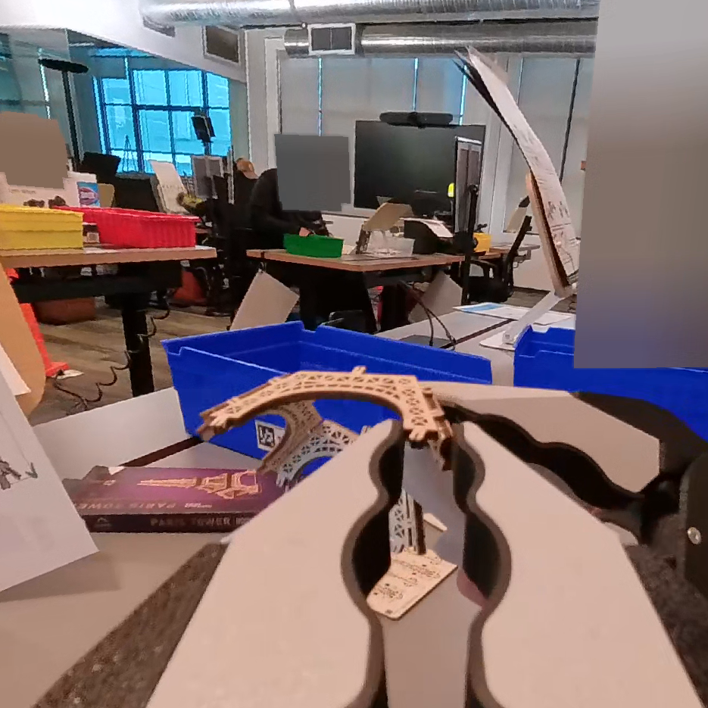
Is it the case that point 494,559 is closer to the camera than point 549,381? yes
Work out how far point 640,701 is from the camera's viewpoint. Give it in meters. 0.061 m
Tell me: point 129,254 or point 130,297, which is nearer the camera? point 129,254
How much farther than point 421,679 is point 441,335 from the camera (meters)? 1.061 m
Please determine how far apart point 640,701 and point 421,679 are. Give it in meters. 0.295 m
